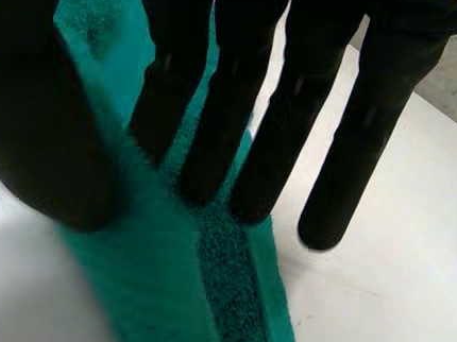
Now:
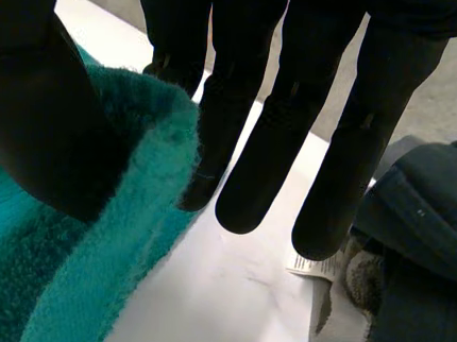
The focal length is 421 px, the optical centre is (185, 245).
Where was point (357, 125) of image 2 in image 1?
on the gripper
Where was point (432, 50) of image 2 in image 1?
on the gripper
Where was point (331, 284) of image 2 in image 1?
out of view
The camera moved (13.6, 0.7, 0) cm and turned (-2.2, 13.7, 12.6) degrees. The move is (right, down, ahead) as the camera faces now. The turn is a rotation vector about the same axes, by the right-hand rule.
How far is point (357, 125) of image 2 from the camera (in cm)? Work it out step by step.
In image 1: it moves with the camera, so can't triangulate
Depth ~ 11.7 cm
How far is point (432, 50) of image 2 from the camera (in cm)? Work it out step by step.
In image 1: it moves with the camera, so can't triangulate
Depth ~ 9.9 cm
